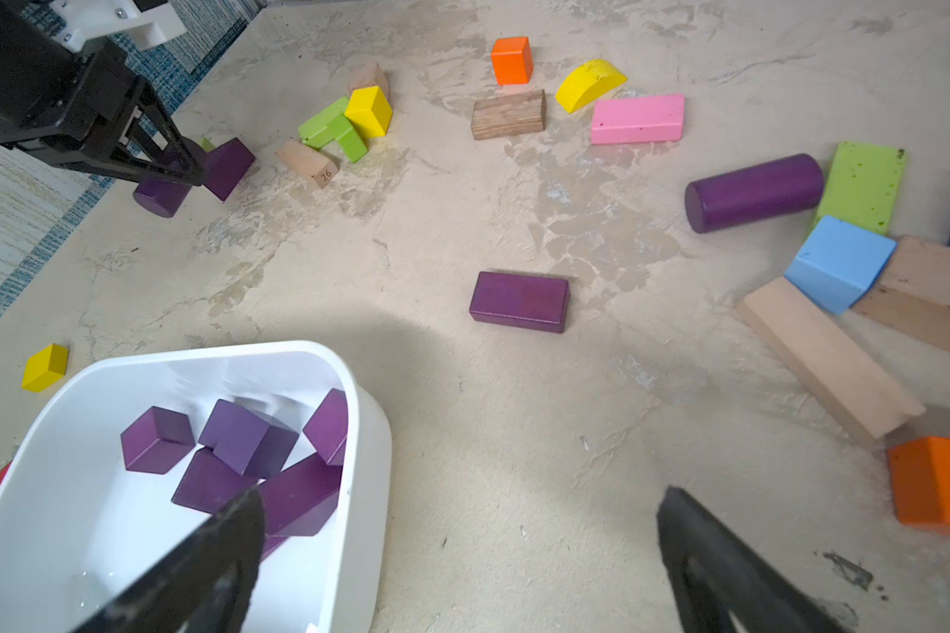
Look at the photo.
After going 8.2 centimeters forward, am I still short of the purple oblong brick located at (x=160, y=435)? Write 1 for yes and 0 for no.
1

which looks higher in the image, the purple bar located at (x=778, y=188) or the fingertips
The purple bar located at (x=778, y=188).

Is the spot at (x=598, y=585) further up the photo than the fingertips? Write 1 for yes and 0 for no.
0.

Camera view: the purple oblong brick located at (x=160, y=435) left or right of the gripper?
Left.

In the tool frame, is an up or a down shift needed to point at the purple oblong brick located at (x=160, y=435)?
Down.

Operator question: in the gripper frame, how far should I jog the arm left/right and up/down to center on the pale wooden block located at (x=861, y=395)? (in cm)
17.8 centimeters to the right and 3.2 centimeters down.

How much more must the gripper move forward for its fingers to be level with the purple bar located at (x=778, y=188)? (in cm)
16.0 centimeters.

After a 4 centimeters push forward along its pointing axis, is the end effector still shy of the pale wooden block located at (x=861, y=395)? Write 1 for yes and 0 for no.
1

